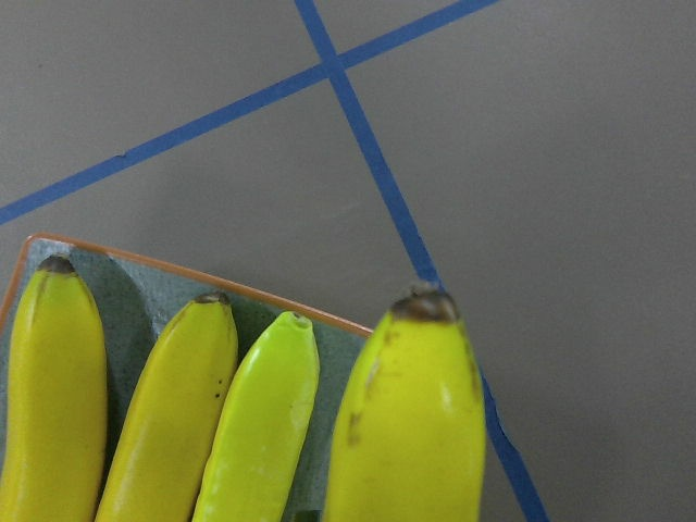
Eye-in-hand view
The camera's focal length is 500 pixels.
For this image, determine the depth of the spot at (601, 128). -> 27.1 centimeters
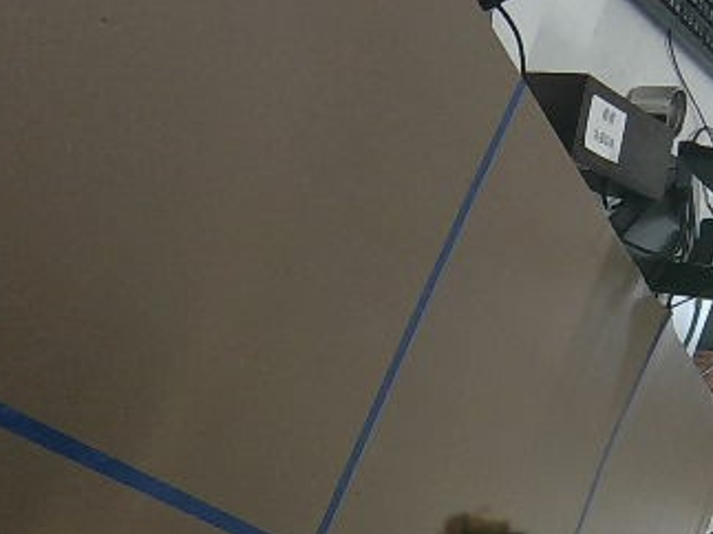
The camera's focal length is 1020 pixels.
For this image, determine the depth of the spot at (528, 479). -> 91.0 centimeters
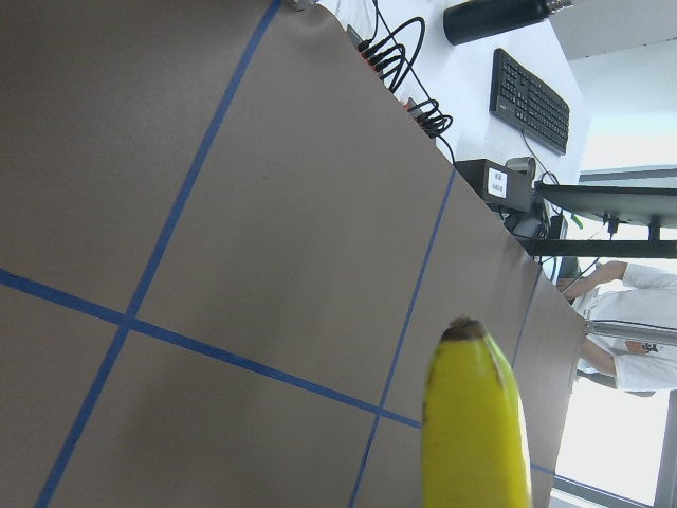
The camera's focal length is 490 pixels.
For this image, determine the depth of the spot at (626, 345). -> 200.9 centimeters
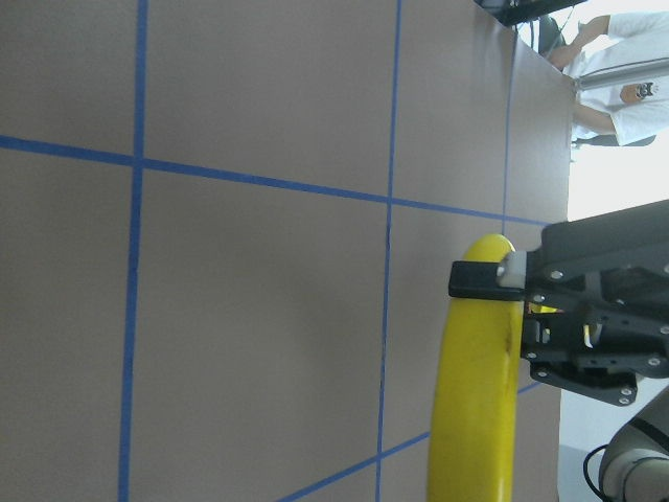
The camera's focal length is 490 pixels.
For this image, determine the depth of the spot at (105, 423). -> 44.6 centimeters
